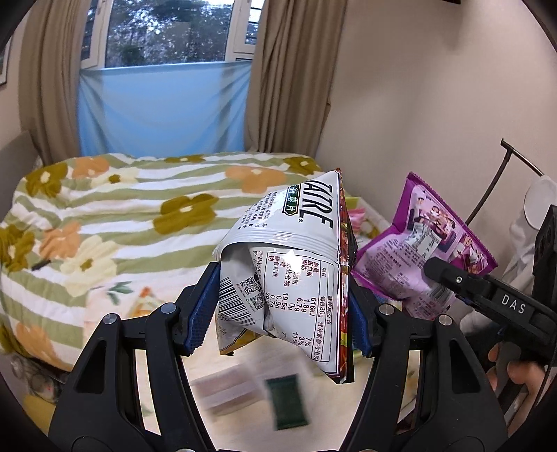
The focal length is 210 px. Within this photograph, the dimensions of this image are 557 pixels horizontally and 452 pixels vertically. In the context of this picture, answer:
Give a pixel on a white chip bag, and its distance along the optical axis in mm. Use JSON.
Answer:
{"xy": [289, 264], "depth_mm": 93}

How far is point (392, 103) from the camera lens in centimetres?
82.3

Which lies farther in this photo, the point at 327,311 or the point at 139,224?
the point at 139,224

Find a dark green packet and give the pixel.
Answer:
(287,400)

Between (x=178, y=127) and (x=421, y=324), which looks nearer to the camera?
(x=421, y=324)

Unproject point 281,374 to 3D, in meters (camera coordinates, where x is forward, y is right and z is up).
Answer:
(0.282, 0.004, -0.267)

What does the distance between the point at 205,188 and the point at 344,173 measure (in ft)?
2.61

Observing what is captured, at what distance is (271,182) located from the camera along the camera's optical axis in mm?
1070

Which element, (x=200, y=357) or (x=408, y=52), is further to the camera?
(x=408, y=52)

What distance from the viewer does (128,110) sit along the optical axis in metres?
0.92

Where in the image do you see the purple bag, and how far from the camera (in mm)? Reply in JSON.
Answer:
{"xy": [425, 247], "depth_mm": 152}

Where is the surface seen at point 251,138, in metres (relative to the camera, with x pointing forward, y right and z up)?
(1.254, -0.170, 0.459)

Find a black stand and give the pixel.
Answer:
[494,184]

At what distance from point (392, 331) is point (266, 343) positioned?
13.06 inches

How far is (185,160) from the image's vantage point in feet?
3.74

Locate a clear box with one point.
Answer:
(226,393)

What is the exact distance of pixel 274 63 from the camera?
918mm

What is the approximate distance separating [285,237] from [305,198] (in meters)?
0.03

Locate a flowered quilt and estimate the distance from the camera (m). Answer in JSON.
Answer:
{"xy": [122, 216], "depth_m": 0.727}

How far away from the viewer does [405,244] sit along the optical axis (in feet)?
0.53

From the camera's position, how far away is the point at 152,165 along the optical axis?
101.5 cm

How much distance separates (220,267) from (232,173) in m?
0.98

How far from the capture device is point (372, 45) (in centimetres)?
76.2
